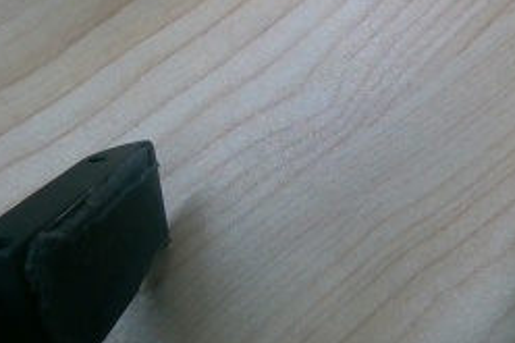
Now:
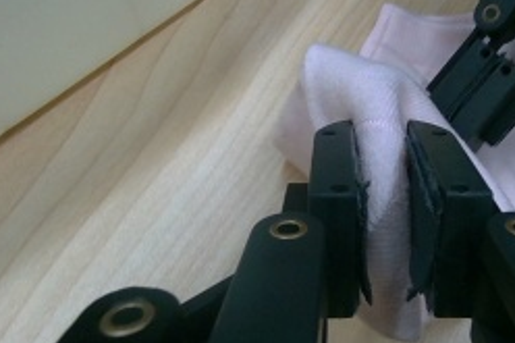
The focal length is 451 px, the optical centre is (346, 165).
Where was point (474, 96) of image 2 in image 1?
moved
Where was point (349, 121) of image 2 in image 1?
moved
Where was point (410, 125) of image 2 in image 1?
moved
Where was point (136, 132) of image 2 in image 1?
out of view
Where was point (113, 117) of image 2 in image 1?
out of view
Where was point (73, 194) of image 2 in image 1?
out of view
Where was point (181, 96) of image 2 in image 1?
out of view
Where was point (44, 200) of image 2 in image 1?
out of view
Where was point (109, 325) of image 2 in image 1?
on the gripper
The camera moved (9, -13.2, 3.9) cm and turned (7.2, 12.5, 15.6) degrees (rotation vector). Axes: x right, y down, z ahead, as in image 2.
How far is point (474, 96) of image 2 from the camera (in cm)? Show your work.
Same point in image 1: it moved, so can't triangulate
Depth ≈ 13.3 cm
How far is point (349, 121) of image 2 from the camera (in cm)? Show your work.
Same point in image 1: it moved, so can't triangulate
Depth ≈ 9.7 cm
